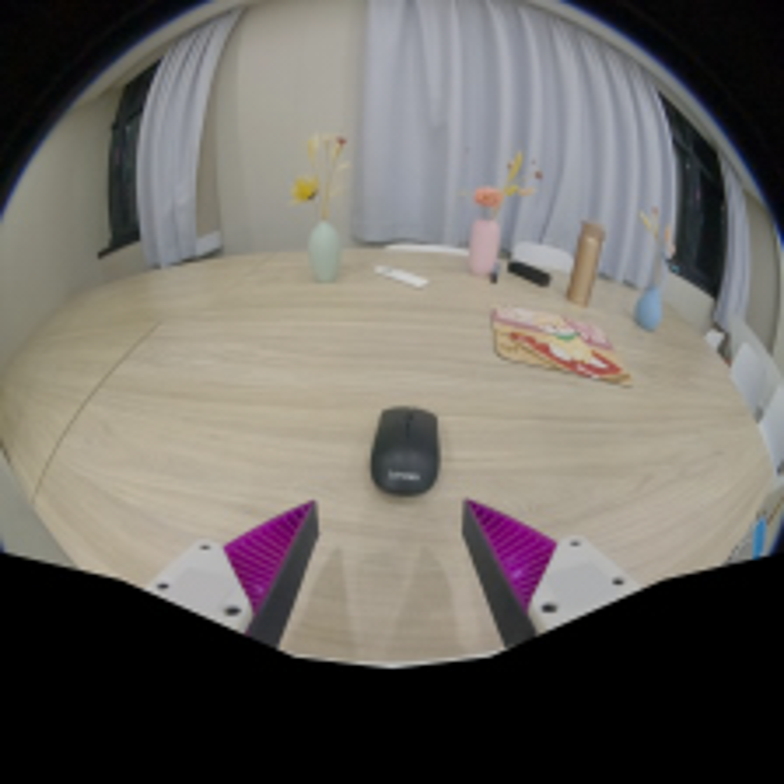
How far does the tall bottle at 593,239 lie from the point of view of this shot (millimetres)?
Looks like 524 mm.
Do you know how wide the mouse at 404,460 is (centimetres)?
5.5 cm or so.
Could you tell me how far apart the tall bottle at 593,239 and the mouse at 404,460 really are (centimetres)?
Straight line: 66.9 cm.
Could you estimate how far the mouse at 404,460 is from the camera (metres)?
Looks like 0.242 m.
